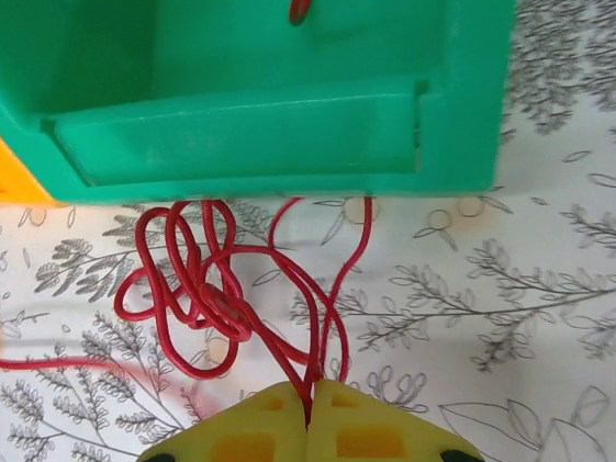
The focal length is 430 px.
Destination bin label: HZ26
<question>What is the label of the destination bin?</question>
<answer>The destination bin label is HZ26.</answer>
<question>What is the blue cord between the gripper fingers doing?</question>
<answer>The cord between the gripper fingers is red, not blue, and it is being pinched by them.</answer>
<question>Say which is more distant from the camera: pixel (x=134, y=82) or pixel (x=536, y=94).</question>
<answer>pixel (x=134, y=82)</answer>
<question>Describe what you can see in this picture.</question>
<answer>A gripper with two yellow fingers is holding part of a tangled red cord. The cord lies on a white surface printed with leaves and branches, next to a green container. Something orange is partly visible at the left edge.</answer>
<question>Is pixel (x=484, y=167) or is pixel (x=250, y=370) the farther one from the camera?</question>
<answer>pixel (x=250, y=370)</answer>
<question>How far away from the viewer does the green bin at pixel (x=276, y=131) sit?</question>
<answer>roughly 9.5 cm</answer>
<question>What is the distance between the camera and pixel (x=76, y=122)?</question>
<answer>roughly 10.5 cm</answer>
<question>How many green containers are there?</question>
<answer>One green container</answer>
